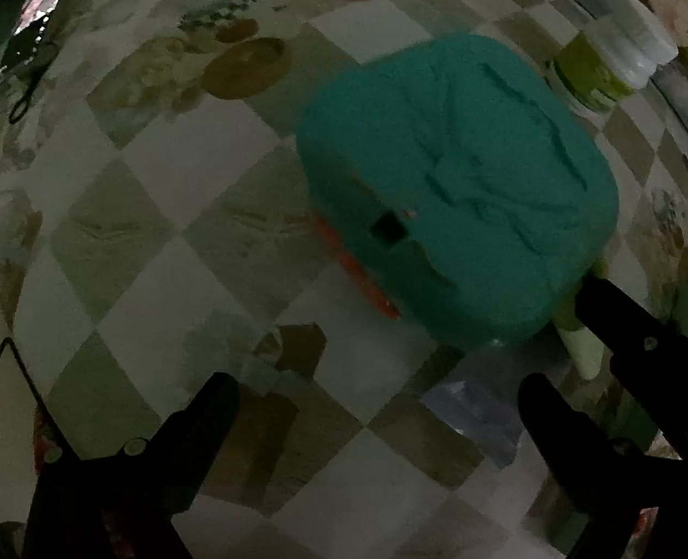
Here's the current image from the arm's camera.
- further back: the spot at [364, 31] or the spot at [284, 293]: The spot at [364, 31]
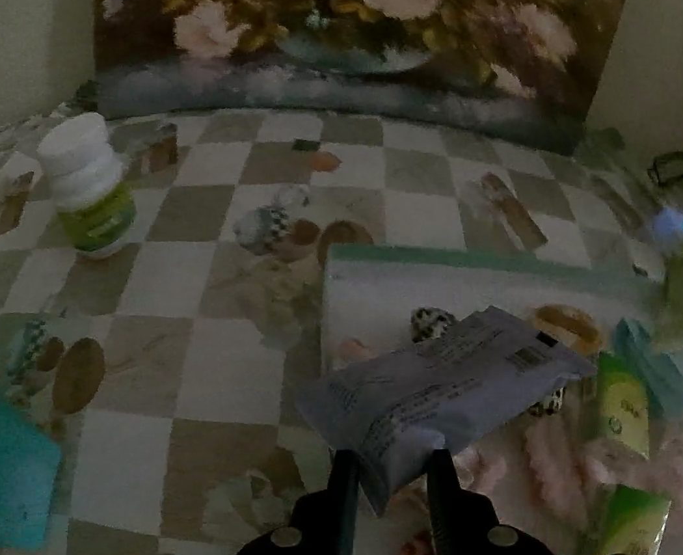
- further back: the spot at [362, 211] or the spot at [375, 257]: The spot at [362, 211]
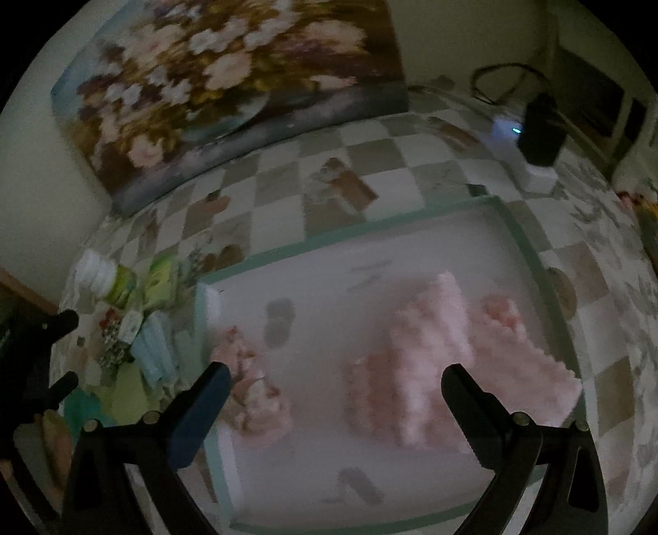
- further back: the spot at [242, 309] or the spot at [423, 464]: The spot at [242, 309]
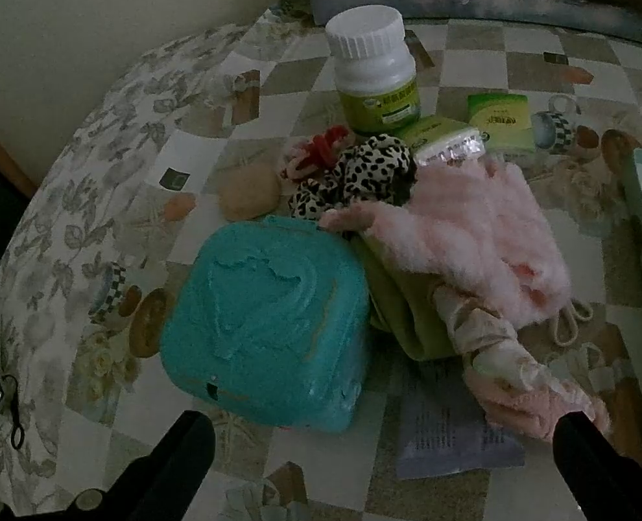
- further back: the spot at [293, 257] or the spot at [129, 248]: The spot at [129, 248]
